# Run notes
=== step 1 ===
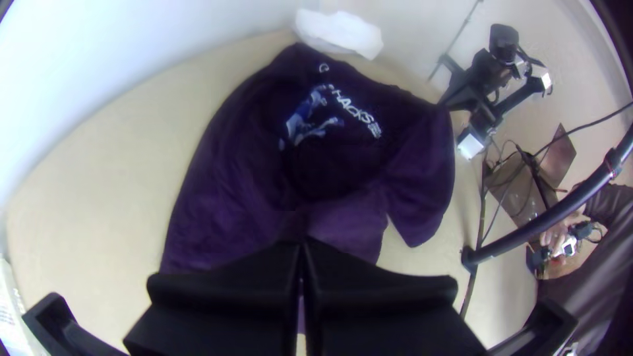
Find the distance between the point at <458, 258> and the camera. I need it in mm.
Approximately 321 millimetres
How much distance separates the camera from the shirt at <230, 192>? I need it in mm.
Approximately 291 millimetres
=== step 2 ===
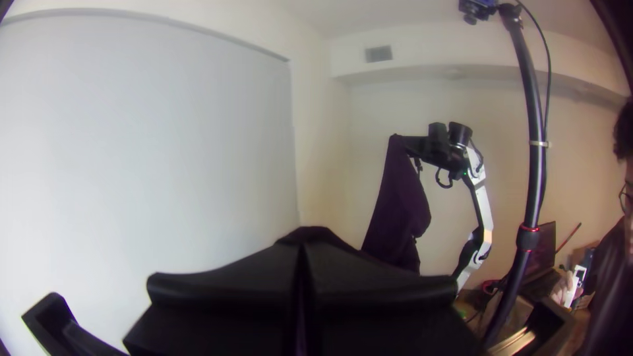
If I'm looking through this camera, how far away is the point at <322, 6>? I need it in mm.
Approximately 1248 millimetres
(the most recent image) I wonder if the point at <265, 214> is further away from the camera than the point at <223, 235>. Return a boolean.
True
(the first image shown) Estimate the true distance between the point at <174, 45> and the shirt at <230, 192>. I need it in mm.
Approximately 591 millimetres
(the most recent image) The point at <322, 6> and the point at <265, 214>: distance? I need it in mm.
Approximately 1450 millimetres
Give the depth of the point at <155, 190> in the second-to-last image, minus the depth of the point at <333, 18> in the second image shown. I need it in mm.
-1122 millimetres
